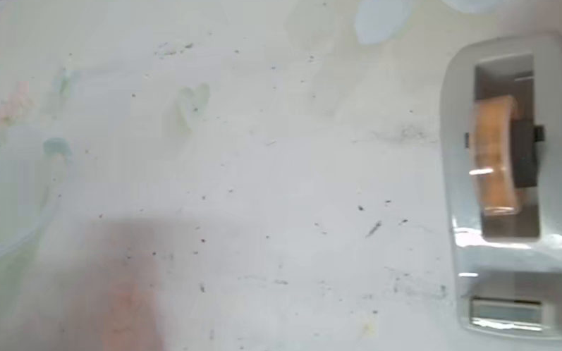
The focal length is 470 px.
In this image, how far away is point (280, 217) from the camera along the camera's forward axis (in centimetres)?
30.1

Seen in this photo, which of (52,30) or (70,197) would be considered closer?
(70,197)

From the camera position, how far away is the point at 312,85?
30.7 cm

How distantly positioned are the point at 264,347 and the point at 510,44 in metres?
0.208

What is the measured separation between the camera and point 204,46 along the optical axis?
380mm

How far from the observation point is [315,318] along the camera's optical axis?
270mm

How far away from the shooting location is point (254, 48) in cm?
34.5

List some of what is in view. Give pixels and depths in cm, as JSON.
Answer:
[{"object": "grey tape dispenser", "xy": [517, 186], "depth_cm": 17.6}]

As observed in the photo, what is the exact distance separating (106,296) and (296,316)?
0.617ft

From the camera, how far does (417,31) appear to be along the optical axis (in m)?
0.269

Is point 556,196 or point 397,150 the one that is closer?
point 556,196

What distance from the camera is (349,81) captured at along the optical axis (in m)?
0.290

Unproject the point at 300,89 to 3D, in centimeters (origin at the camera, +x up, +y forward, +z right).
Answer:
(5.0, 31.2, 1.4)

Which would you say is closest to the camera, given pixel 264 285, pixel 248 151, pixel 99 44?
pixel 264 285

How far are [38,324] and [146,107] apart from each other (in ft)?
0.691

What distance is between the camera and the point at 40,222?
0.475 meters

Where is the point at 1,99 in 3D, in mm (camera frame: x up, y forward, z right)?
(80, 581, -318)

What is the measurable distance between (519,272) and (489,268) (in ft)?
0.040
